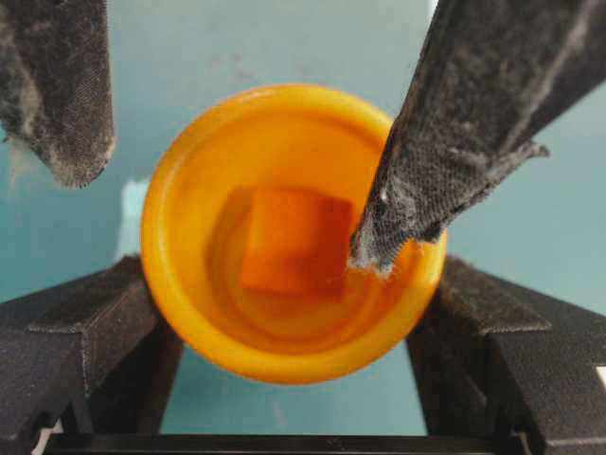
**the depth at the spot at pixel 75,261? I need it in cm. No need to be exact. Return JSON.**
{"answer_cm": 19}

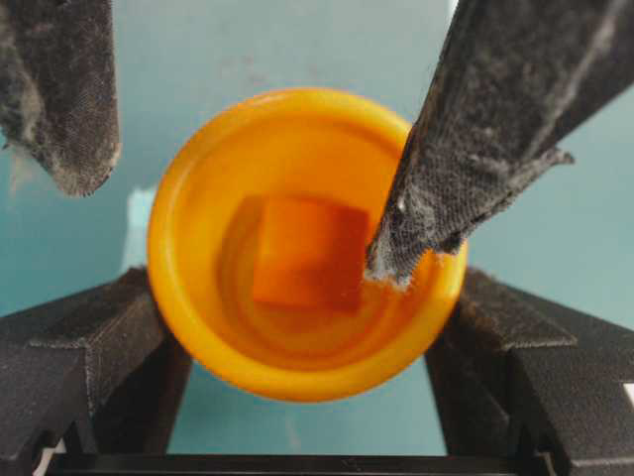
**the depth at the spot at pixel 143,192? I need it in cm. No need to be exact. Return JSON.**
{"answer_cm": 19}

